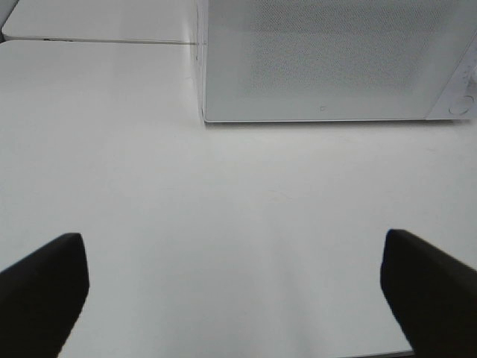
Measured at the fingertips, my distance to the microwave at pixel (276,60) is 36.0 centimeters.
